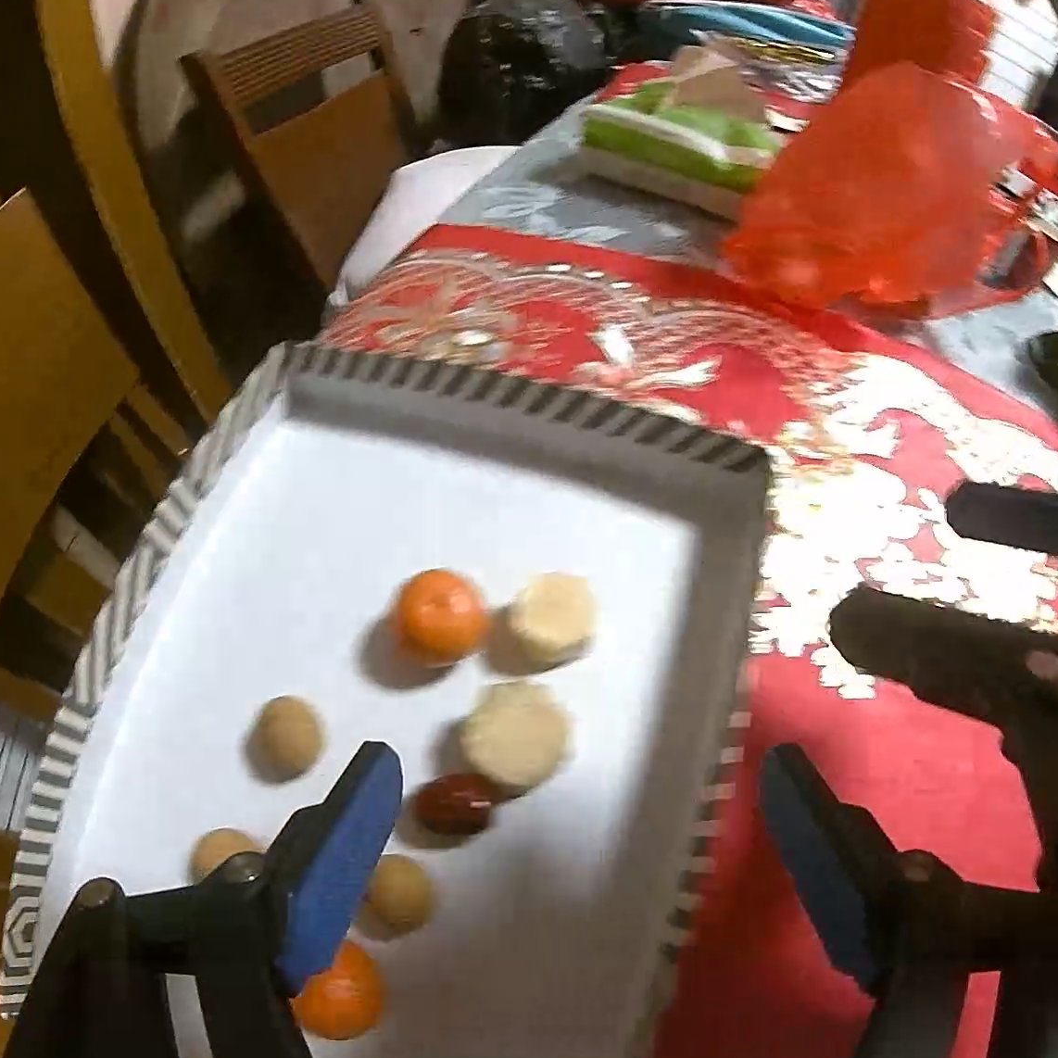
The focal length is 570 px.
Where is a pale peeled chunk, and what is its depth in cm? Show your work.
Position in the image: (518, 733)
Opposite edges: (485, 776), (549, 692)
Size in the image = √((549 - 485)² + (776 - 692)²) = 106 px
Real size ≈ 3.3 cm
Depth = focal length × real size / size in the image = 570 × 3.3 / 106 = 17.7 cm
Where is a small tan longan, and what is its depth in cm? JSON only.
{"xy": [286, 733], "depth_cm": 16.4}
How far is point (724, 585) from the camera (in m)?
0.212
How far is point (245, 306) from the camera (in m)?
0.638
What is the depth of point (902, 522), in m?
0.245
